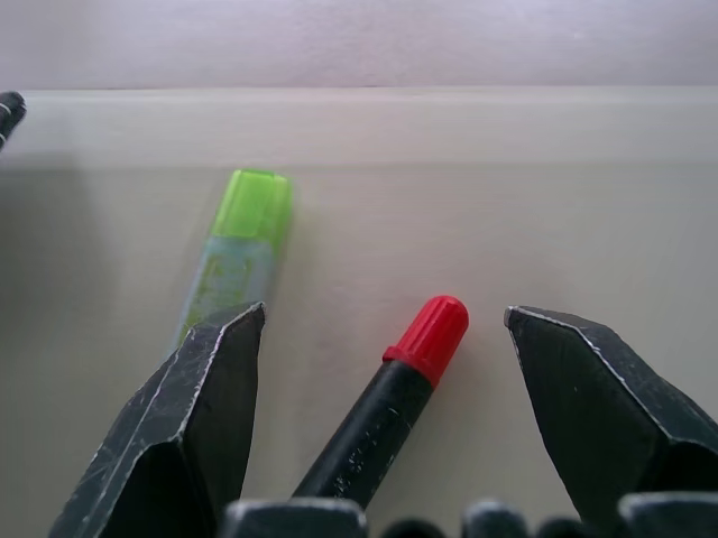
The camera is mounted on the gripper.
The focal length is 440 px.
Does the spot at pixel (220, 220) sit beyond the 0.09 m mark from the camera? (Y/N)

Y

Could you estimate how far the spot at pixel (625, 495) is from the camera? A rough figure will do.

0.06 m

closer one? the spot at pixel (588, 401) / the spot at pixel (269, 267)

The spot at pixel (588, 401)

The spot at pixel (561, 350) is how far from the camera? A rough figure will do.

0.08 m

am i right that the spot at pixel (341, 70) is further from camera than the spot at pixel (310, 243)
(Y/N)

Y

